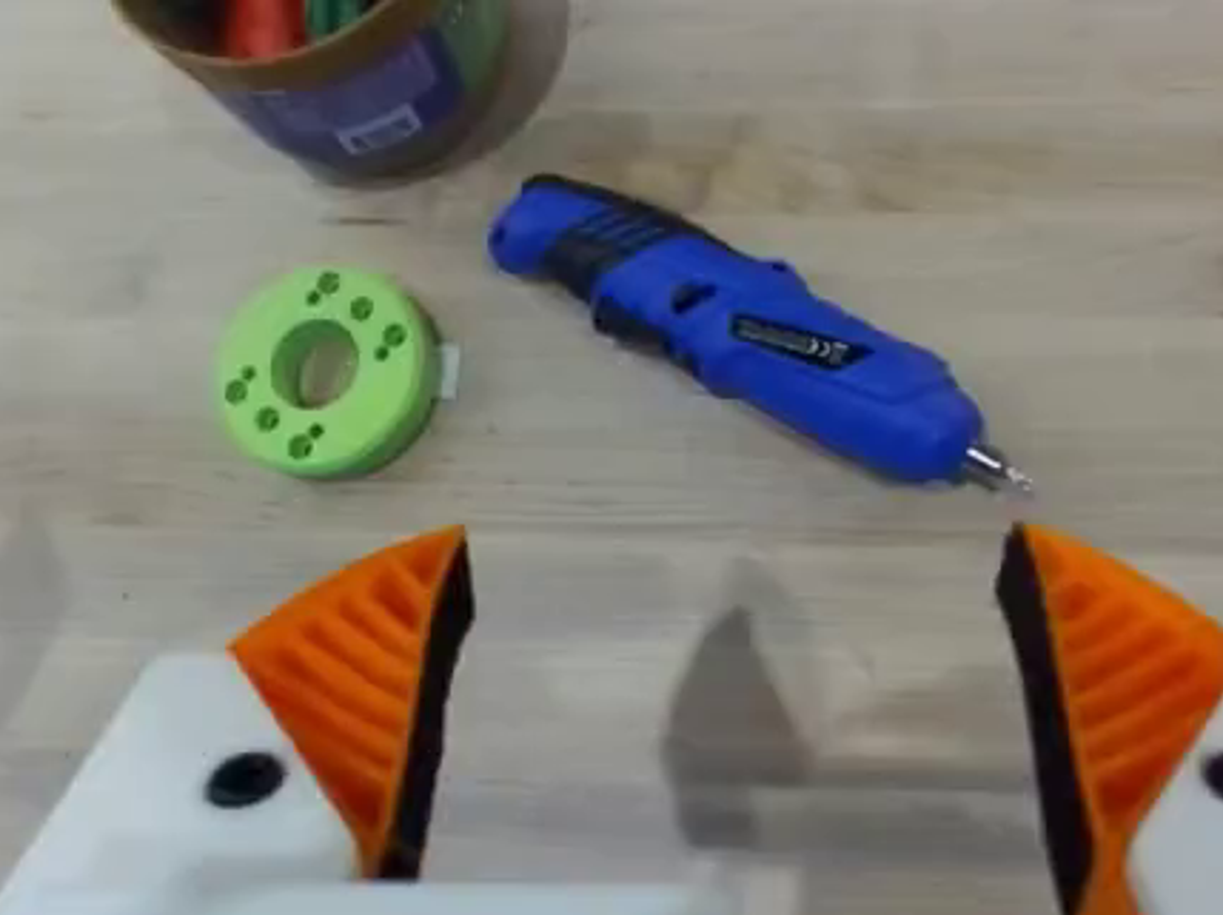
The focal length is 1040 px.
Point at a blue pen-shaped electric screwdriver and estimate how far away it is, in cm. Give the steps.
Position in the image: (694, 300)
Endpoints: (509, 208), (999, 453)
Apparent span = sqrt((999 - 509)^2 + (453 - 208)^2) = 548 px
Real span ≈ 20.8 cm
Distance from the camera = focal length * real span / apparent span = 1040 * 20.8 / 548 = 39.5 cm
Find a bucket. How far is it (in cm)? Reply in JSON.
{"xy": [366, 101], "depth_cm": 39.1}
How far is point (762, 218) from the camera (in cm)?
43.1
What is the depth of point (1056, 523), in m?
0.39
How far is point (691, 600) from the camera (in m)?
0.40
